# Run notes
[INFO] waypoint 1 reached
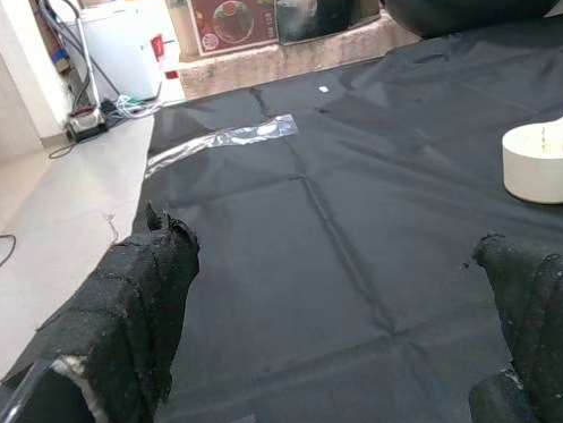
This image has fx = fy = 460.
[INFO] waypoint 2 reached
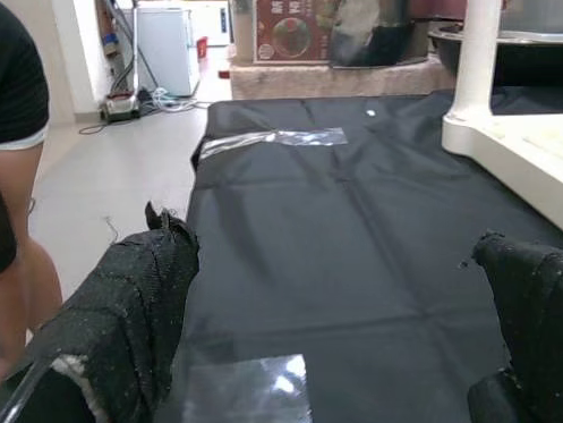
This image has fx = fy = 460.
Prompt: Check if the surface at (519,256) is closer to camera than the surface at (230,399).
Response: Yes.

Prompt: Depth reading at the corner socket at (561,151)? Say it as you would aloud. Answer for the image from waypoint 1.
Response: Thirty centimetres.

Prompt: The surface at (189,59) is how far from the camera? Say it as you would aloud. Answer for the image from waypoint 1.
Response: One hundred centimetres.

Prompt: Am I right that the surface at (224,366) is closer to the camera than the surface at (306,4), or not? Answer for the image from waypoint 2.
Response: Yes.

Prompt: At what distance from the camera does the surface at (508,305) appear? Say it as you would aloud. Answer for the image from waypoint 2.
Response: Nine centimetres.

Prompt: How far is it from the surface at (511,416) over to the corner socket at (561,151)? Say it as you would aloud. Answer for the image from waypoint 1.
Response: Twenty-seven centimetres.

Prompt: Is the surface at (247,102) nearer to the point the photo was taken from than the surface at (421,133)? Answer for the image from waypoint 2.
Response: No.

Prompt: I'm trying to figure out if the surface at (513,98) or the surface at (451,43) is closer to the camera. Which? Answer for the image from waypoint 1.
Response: The surface at (513,98).

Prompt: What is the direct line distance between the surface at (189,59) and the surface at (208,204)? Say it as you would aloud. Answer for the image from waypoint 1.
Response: Seventy-two centimetres.

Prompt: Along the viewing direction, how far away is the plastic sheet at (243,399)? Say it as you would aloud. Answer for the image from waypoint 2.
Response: Twenty-one centimetres.

